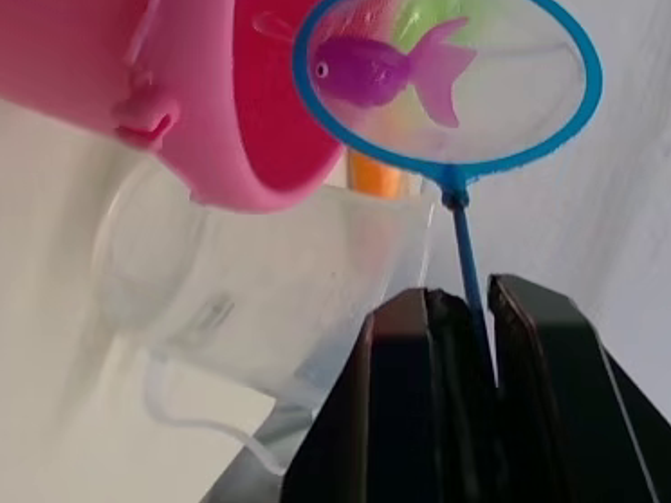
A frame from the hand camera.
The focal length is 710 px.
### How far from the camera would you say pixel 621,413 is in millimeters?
63

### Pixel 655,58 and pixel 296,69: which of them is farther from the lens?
pixel 655,58

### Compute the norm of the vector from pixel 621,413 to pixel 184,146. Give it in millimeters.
99

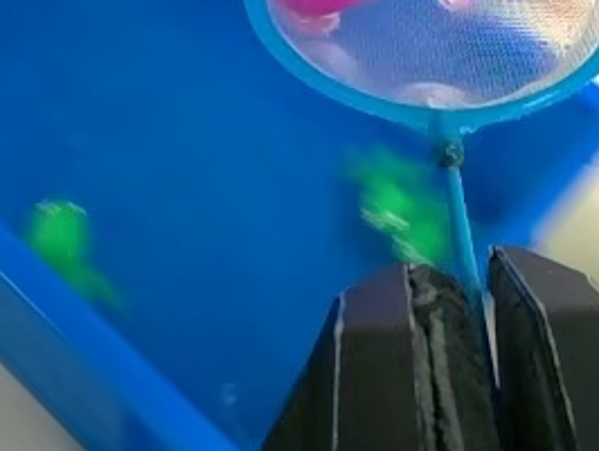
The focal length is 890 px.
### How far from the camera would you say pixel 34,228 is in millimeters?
280

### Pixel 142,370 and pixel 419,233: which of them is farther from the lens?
pixel 419,233

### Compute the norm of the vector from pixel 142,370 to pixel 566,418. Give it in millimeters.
152

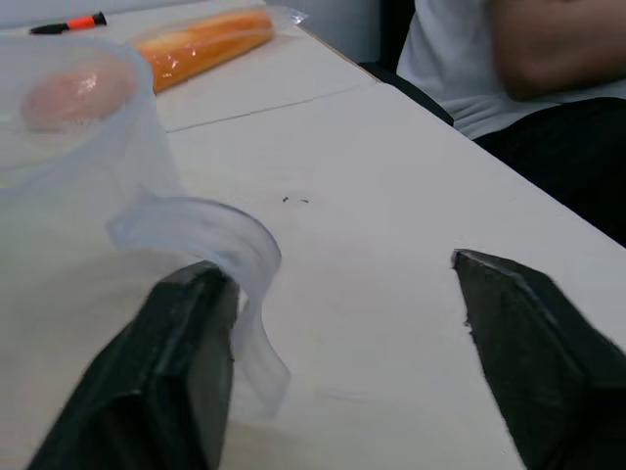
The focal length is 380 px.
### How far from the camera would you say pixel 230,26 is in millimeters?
370

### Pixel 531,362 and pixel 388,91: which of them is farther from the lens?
pixel 388,91

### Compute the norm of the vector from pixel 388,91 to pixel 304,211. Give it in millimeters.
171

